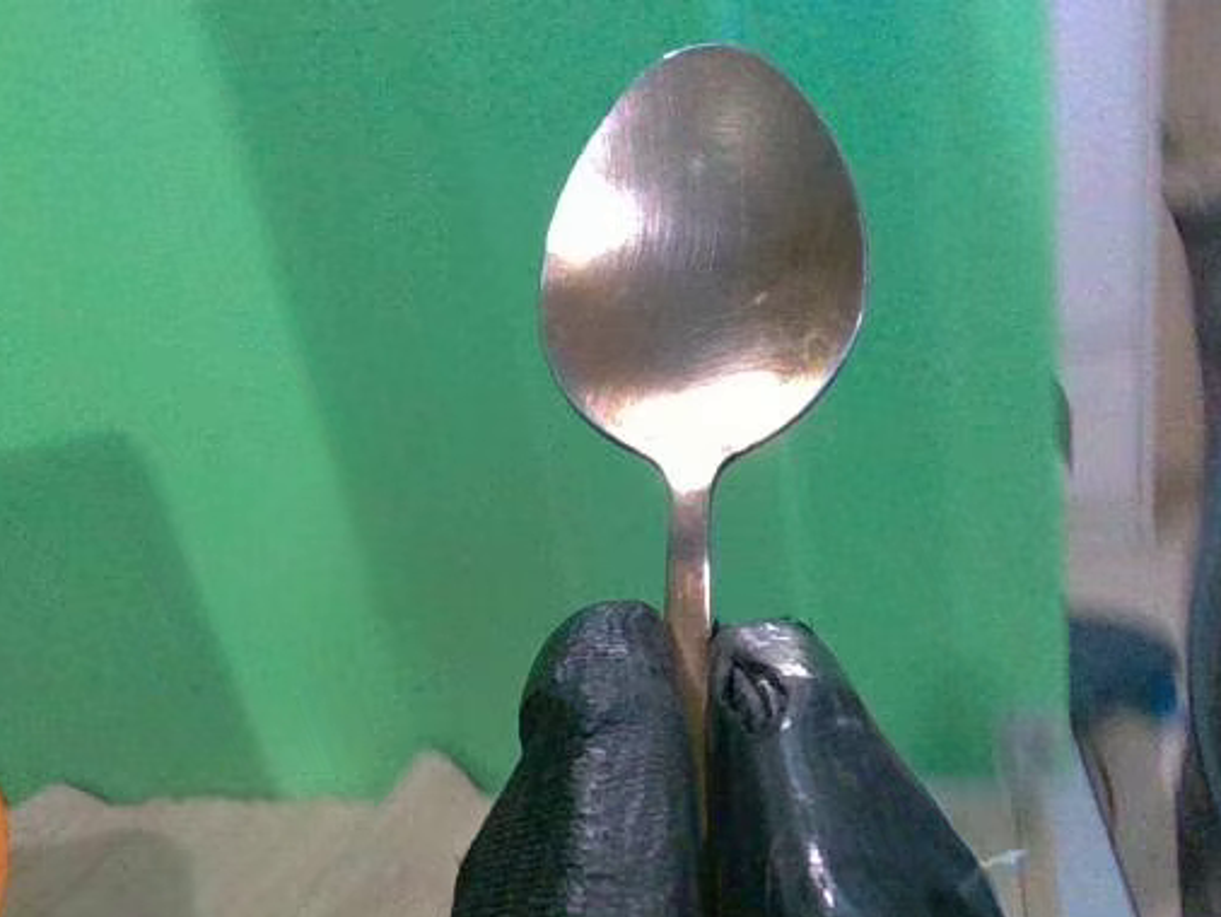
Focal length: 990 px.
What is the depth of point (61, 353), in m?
0.365
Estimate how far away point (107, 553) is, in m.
0.396
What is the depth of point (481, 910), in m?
0.063
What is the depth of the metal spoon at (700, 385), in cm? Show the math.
Actual size ≈ 3.3 cm
Endpoints: (543, 324), (794, 422)
Apparent size = √((794 - 543)² + (422 - 324)²) = 269 px
Distance from the camera = focal length × actual size / apparent size = 990 × 3.3 / 269 = 12.1 cm
